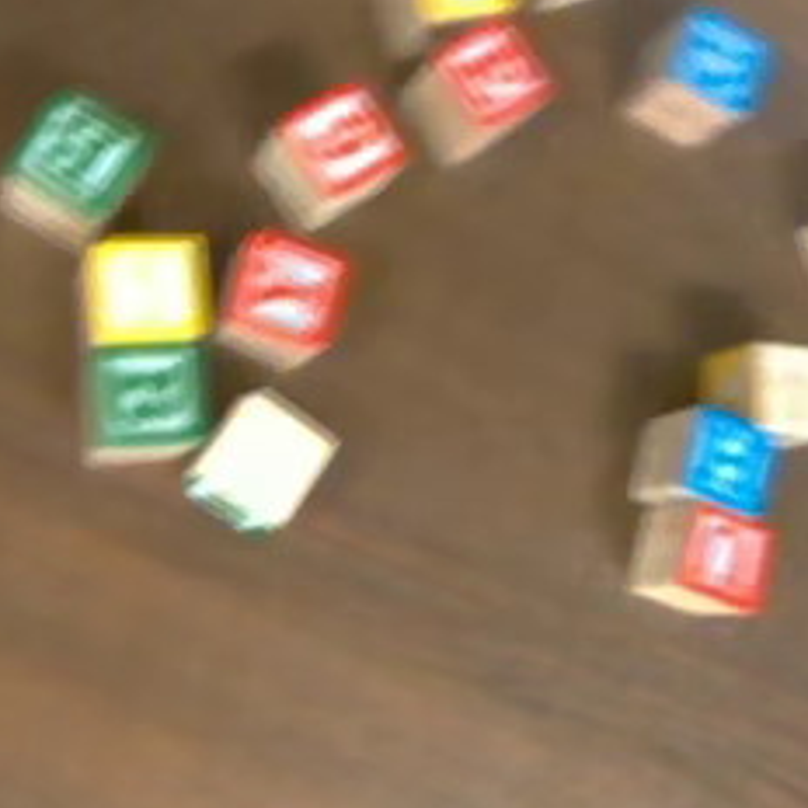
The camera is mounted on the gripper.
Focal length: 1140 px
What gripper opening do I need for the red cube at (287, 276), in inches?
1.4 inches.
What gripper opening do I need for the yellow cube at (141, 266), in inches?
1.4 inches.
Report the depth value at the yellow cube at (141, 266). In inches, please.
13.0 inches.
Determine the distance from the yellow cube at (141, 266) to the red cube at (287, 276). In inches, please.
1.7 inches.
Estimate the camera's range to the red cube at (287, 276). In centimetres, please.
34.1 centimetres.
